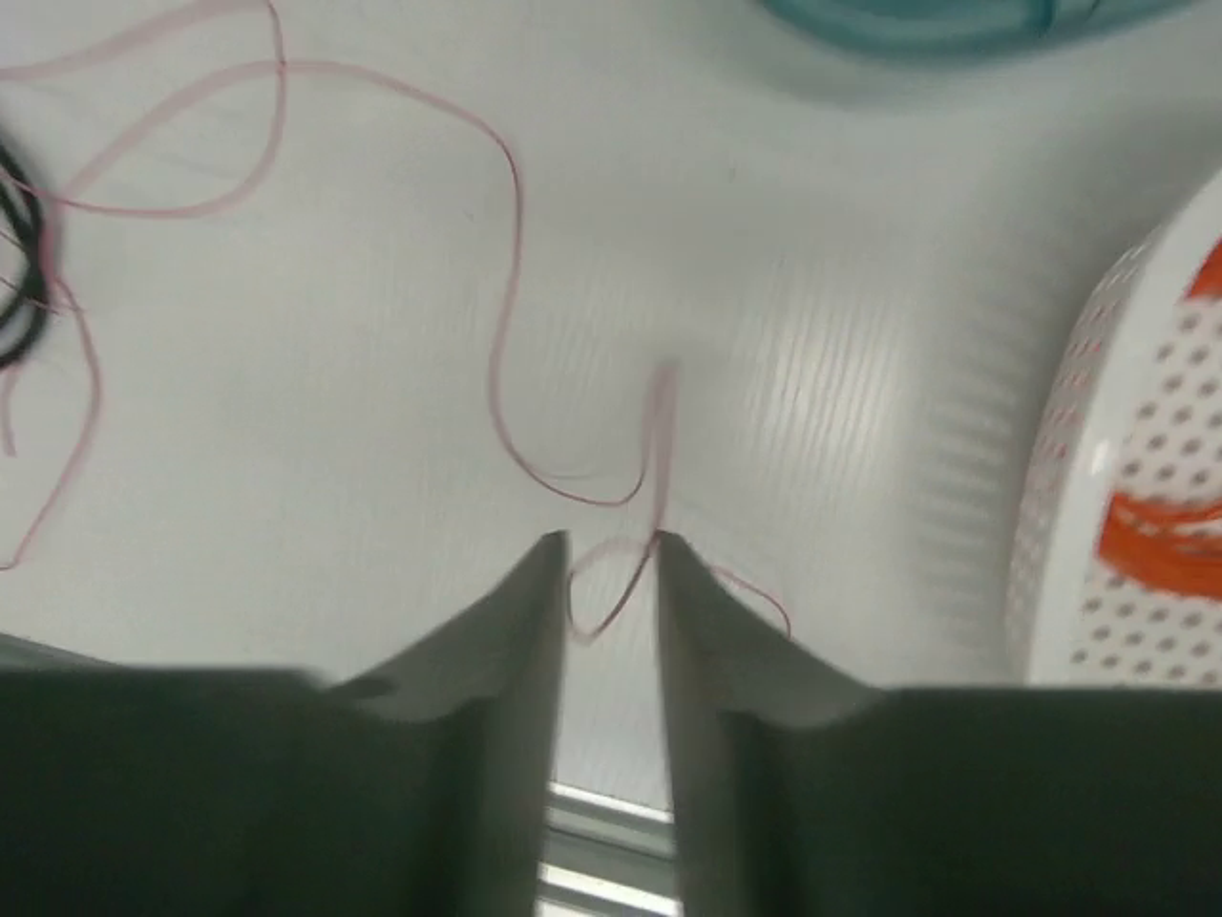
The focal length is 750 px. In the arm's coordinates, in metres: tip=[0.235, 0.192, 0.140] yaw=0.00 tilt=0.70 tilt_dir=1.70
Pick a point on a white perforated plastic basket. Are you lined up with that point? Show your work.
White perforated plastic basket: at (1070, 480)
Going straight down, the gripper lands at: (647, 445)
Offset right in the picture ≈ 0.115 m
Offset up in the picture ≈ 0.005 m (as if seen from straight overhead; perspective puts the point's pixel below the landing spot)
Picture right, in the arm's axes = (cos(yaw), sin(yaw)) = (cos(0.00), sin(0.00)) = (1.000, 0.000)
Picture up, in the arm's axes = (-sin(yaw), cos(yaw)) = (0.000, 1.000)
Move = offset right · picture right + offset up · picture up = 0.115 · (1.000, 0.000) + 0.005 · (0.000, 1.000) = (0.115, 0.005) m
New position = tip + move = (0.235, 0.192) + (0.115, 0.005) = (0.350, 0.197) m
Distance to move = √(0.115² + 0.005²) = 0.115 m
Lined up (within 0.02 m)? 0.115 ≥ 0.02, so no
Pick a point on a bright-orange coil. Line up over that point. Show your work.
Bright-orange coil: at (1156, 533)
Going straight down, the gripper lands at: (647, 445)
Offset right in the picture ≈ 0.181 m
Offset up in the picture ≈ -0.028 m
Picture right, in the arm's axes = (cos(yaw), sin(yaw)) = (cos(0.00), sin(0.00)) = (1.000, 0.000)
Picture up, in the arm's axes = (-sin(yaw), cos(yaw)) = (0.000, 1.000)
Move = offset right · picture right + offset up · picture up = 0.181 · (1.000, 0.000) + (-0.028) · (0.000, 1.000) = (0.181, -0.028) m
New position = tip + move = (0.235, 0.192) + (0.181, -0.028) = (0.416, 0.164) m
Distance to move = √(0.181² + (-0.028)²) = 0.183 m
Lined up before moving (within 0.02 m)? 0.183 ≥ 0.02, so no
